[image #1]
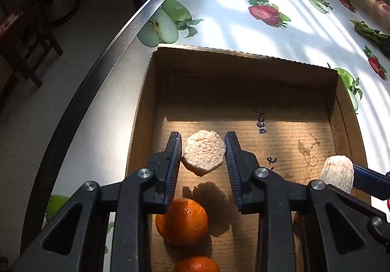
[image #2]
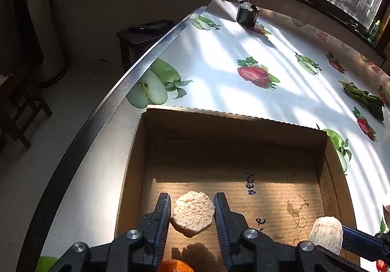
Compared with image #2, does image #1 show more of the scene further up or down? down
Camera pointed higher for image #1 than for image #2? no
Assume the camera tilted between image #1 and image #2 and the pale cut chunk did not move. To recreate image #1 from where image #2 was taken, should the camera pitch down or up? down
